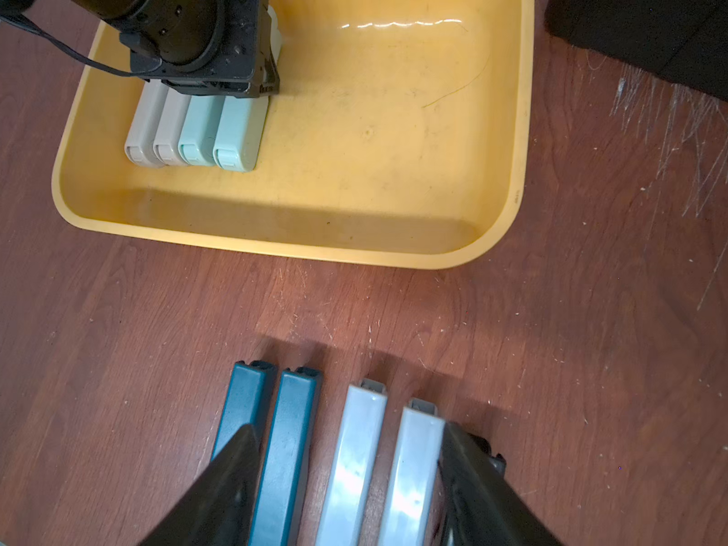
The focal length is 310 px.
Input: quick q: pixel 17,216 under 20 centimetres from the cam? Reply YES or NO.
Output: NO
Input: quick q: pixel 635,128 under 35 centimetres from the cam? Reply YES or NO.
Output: YES
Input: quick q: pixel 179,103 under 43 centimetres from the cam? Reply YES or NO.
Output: YES
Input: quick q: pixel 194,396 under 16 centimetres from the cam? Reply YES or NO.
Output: NO
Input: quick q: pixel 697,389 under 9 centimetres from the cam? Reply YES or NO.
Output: NO
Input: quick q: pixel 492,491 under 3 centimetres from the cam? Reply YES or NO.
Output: NO
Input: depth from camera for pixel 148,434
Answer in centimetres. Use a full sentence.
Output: Pixel 148,434 has a depth from the camera of 25.8 centimetres.
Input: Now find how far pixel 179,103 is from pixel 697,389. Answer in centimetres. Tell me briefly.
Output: Straight-line distance, pixel 697,389 to pixel 179,103: 44.5 centimetres.
